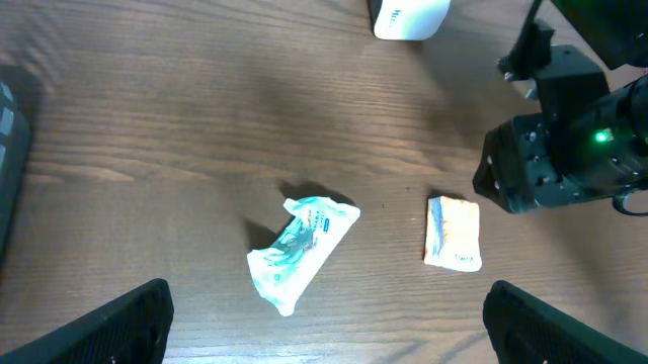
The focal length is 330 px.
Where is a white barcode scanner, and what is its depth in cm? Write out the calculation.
Position in the image: (406, 19)
Opposite edges: (372, 20), (441, 20)
Size in pixels = 441 − 372 = 69 px
Physical size ≈ 8.9 cm
Depth = focal length × physical size / size in pixels = 330 × 8.9 / 69 = 42.6 cm
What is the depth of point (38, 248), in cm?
28.9
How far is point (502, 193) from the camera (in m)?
0.246
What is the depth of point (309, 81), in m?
0.393
